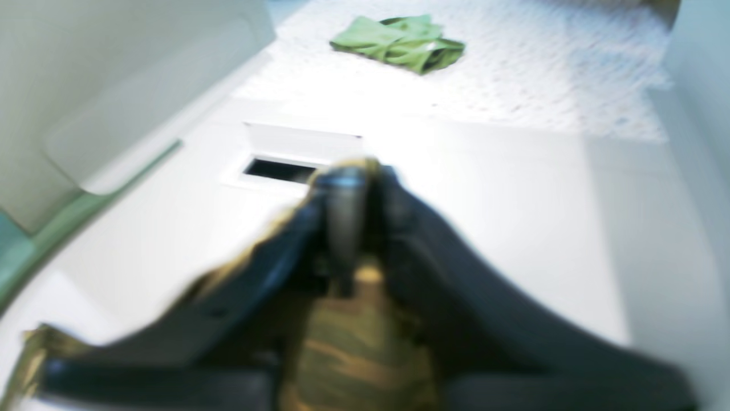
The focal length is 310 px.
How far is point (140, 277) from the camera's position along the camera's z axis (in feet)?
1.243

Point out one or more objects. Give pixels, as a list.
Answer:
- green cloth (398, 43)

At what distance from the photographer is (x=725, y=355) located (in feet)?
0.832

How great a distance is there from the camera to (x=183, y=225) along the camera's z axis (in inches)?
16.79

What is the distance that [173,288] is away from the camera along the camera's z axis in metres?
0.362
